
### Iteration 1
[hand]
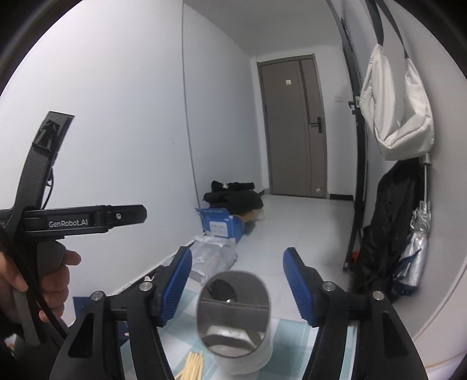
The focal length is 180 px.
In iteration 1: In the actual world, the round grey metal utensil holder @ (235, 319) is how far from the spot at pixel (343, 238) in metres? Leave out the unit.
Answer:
1.435

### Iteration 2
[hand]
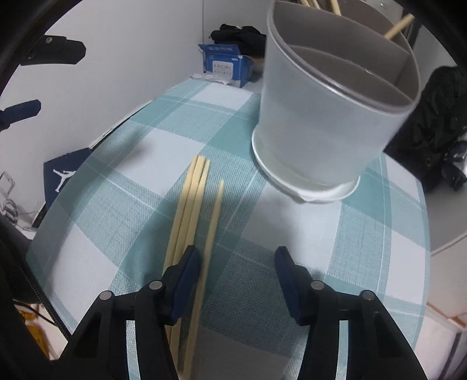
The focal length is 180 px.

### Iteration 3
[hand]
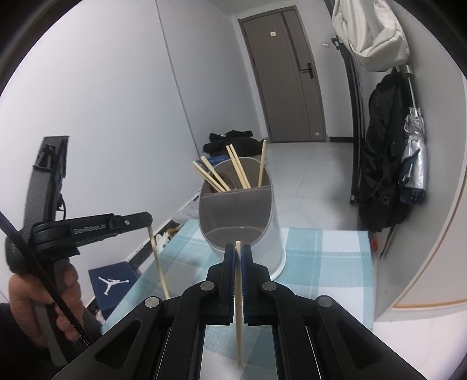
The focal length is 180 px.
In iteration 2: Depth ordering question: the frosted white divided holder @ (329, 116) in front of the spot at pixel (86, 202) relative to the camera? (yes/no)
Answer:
Yes.
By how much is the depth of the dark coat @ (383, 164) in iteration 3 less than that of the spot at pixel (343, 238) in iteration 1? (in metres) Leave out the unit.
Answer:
0.996
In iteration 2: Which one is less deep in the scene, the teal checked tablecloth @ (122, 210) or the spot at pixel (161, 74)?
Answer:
teal checked tablecloth @ (122, 210)
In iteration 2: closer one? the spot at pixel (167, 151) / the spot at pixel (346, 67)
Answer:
spot at pixel (346, 67)
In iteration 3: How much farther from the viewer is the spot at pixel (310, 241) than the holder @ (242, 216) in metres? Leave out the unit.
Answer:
0.054
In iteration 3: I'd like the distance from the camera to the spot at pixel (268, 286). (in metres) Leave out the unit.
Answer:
0.075
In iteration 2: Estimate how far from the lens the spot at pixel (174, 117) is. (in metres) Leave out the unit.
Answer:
0.200
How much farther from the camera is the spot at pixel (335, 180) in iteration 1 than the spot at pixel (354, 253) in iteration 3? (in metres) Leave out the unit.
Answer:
1.936
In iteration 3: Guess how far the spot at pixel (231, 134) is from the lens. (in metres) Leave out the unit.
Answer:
1.420
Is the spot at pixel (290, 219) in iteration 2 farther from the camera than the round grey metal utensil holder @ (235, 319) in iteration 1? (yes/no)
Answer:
No.
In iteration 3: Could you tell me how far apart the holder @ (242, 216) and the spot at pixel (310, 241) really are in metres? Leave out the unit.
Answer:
0.157
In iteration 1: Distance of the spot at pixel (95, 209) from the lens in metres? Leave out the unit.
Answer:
0.116
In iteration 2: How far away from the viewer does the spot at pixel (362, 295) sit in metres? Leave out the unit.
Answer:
0.061
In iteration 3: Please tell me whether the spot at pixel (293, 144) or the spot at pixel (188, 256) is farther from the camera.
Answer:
spot at pixel (293, 144)
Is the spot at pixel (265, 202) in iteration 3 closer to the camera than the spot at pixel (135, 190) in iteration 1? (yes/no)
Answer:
Yes.
